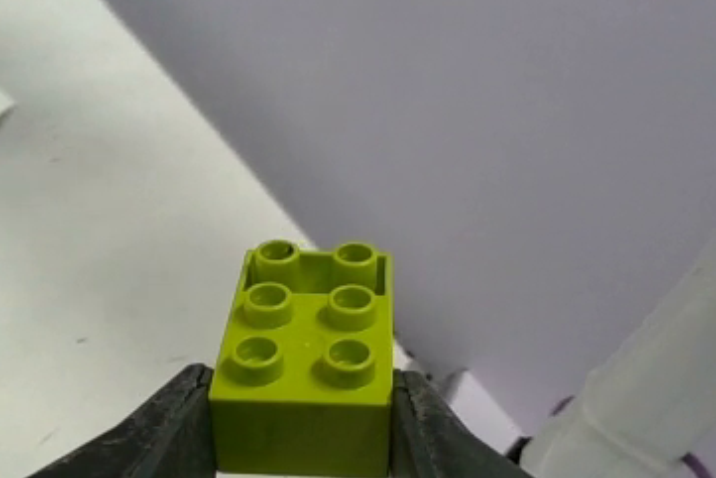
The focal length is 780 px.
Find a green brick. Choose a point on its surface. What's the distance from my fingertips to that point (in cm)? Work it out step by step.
Where the fingertips would meet: at (304, 386), depth ≈ 14.9 cm
Green brick: at (300, 389), depth ≈ 13.3 cm
Ahead = object depth − fingertip depth = 13.3 − 14.9 = -1.6 cm
Right of the fingertips ≈ 0.0 cm
Down from the fingertips ≈ -0.1 cm
Total distance = √(ahead² + right² + down²) = √((-1.6)² + 0.0² + (-0.1)²) = 1.6 cm
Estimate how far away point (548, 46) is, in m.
0.635
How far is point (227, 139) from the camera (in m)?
0.762
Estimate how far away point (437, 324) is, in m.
0.766
